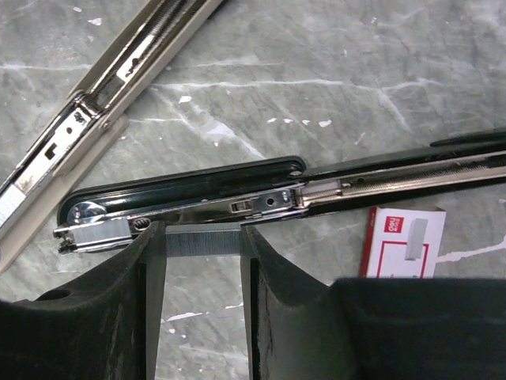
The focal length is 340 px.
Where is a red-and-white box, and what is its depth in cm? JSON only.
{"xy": [402, 241], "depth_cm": 19.8}
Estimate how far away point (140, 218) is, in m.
0.190
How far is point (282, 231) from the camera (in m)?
0.214
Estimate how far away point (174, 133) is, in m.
0.207
